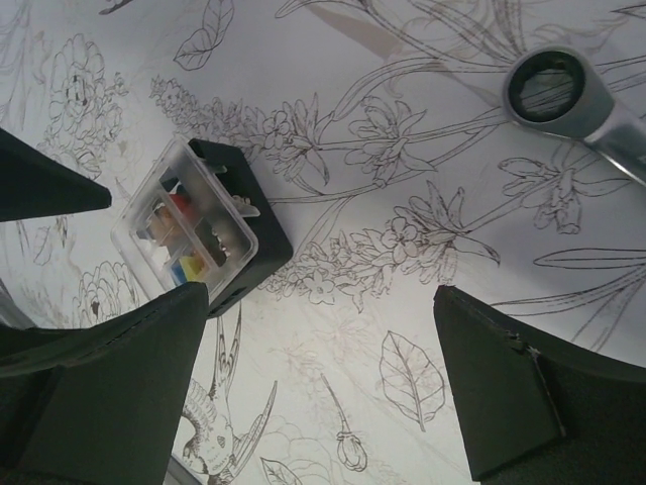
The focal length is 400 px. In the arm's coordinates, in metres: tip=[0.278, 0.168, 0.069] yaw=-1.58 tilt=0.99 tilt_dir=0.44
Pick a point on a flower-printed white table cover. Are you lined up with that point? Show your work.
Flower-printed white table cover: at (357, 105)
Going straight down, the gripper lands at: (384, 277)
Gap right in the picture ≈ -0.013 m
Gap up in the picture ≈ 0.089 m
Picture right, in the arm's axes = (cos(yaw), sin(yaw)) = (cos(-1.58), sin(-1.58)) = (-0.009, -1.000)
Picture up, in the arm's axes = (-sin(yaw), cos(yaw)) = (1.000, -0.009)
Move = gap right × picture right + gap up × picture up = -0.013 × (-0.009, -1.000) + 0.089 × (1.000, -0.009) = (0.089, 0.012) m
New position = tip + move = (0.278, 0.168) + (0.089, 0.012) = (0.367, 0.180) m
Length of the move = √(0.089² + 0.012²) = 0.090 m
Lined up (within 0.02 m)? 0.090 ≥ 0.02, so no
